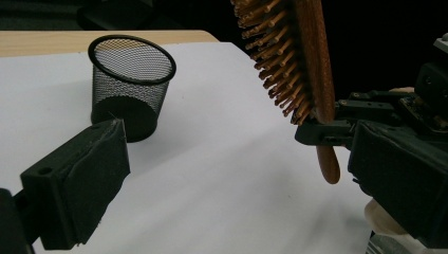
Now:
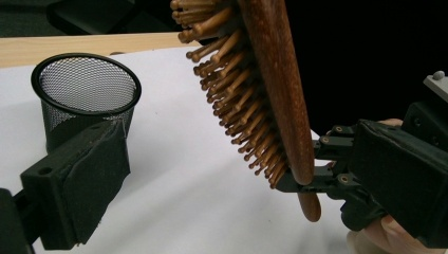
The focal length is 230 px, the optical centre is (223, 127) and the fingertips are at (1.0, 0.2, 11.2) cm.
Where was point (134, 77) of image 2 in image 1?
[170, 57]
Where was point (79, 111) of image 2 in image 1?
[127, 79]
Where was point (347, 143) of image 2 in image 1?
[363, 105]
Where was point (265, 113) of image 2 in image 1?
[298, 63]
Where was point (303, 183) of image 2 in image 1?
[325, 122]
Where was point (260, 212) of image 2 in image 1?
[280, 186]
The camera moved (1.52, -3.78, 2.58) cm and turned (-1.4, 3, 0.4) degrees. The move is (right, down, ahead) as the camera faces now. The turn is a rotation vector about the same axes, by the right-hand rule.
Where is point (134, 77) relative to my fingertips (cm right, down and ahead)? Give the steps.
In image 1: (170, 57)
Lens distortion: small
With the camera's turn undone = (170, 57) rotated by (1.4, -3, -0.4) degrees = (156, 50)
Disparity in y = 50 − 77 = -27 px
Pixels from centre = 50 − 127 = -77 px
Depth = (focal length × move down − pixels from centre × move ahead) ÷ disparity = (230 × (-3.78) − (-77) × 2.58) ÷ (-27) = (-869.4 − (-198.66)) ÷ (-27) = -670.74 ÷ (-27) = 24.8 cm
Right of the camera = (x − centre x) × depth ÷ focal length = (134 − 223) × 24.8 ÷ 230 = -9.6 cm
Down from the camera = (y − centre y) × depth ÷ focal length = (77 − 127) × 24.8 ÷ 230 = -5.4 cm
Offset = (right, down, depth) − fingertips = (-9.6, -5.4, 24.8) − (1.0, 0.2, 11.2) = (-10.6, -5.6, 13.6) cm
Between the fingers? no
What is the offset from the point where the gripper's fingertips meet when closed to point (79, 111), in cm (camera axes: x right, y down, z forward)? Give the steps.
In image 1: (127, 79)
Lens distortion: small
With the camera's turn undone = (127, 79) rotated by (1.4, -3, -0.4) degrees = (112, 73)
Disparity in y = 73 − 111 = -38 px
Pixels from centre = 73 − 127 = -54 px
Depth = (focal length × move down − pixels from centre × move ahead) ÷ disparity = (230 × (-3.78) − (-54) × 2.58) ÷ (-38) = (-869.4 − (-139.32)) ÷ (-38) = -730.08 ÷ (-38) = 19.2 cm
Right of the camera = (x − centre x) × depth ÷ focal length = (79 − 223) × 19.2 ÷ 230 = -12.0 cm
Down from the camera = (y − centre y) × depth ÷ focal length = (111 − 127) × 19.2 ÷ 230 = -1.3 cm
Offset = (right, down, depth) − fingertips = (-12.0, -1.3, 19.2) − (1.0, 0.2, 11.2) = (-13.0, -1.5, 8.0) cm
Between the fingers? no
